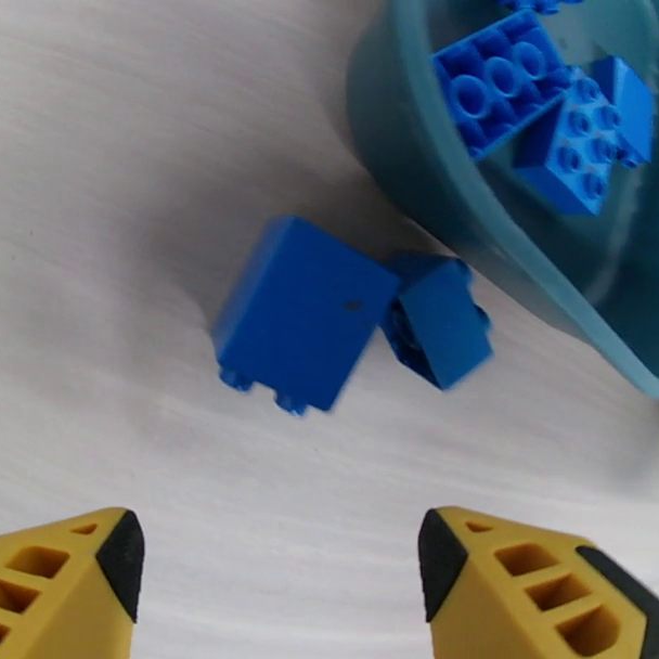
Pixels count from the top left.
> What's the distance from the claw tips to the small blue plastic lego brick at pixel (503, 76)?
~5.7 inches
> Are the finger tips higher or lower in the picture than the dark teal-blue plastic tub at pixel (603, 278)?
lower
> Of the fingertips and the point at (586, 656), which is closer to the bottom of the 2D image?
the point at (586, 656)
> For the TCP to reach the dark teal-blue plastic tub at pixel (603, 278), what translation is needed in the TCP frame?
5.6 inches to the right / 1.2 inches up / 3.4 inches forward
